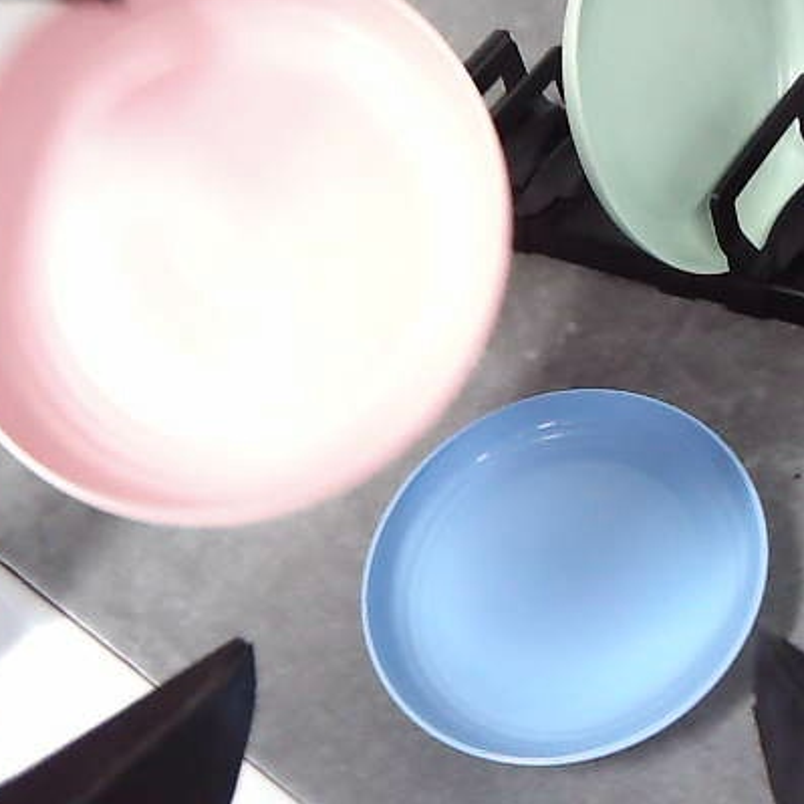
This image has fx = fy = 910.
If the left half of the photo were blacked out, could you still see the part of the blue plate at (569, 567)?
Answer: yes
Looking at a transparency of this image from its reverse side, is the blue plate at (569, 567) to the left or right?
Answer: left
